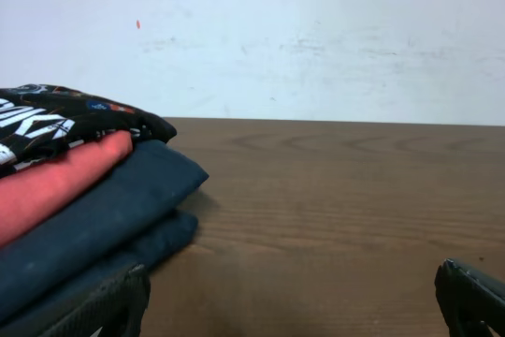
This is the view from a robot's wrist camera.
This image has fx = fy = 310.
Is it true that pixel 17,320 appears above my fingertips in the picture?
No.
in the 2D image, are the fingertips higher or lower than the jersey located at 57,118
The fingertips are lower in the 2D image.
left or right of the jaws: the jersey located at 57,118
I'd say left.
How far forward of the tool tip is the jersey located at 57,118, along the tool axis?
Approx. 152 mm.
